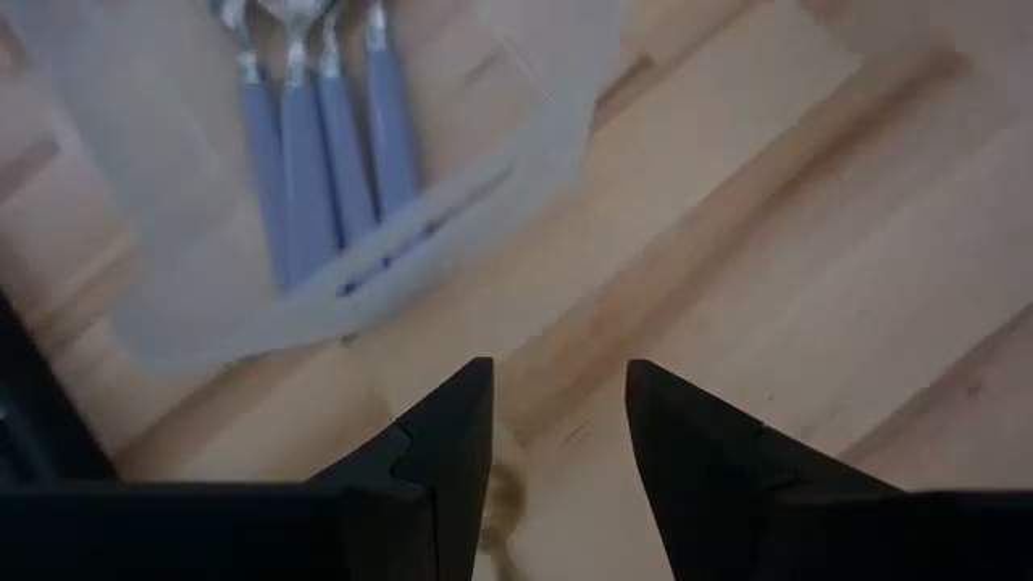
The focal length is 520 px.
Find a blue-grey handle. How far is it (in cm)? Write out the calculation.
Position in the image: (313, 236)
Opposite edges: (305, 76), (315, 271)
Apparent size = sqrt((315 - 305)^2 + (271 - 76)^2) = 195 px
Physical size ≈ 7.3 cm
Depth = focal length * physical size / apparent size = 520 * 7.3 / 195 = 19.5 cm
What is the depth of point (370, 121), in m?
0.190
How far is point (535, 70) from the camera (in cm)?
19.1
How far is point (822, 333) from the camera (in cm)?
17.4
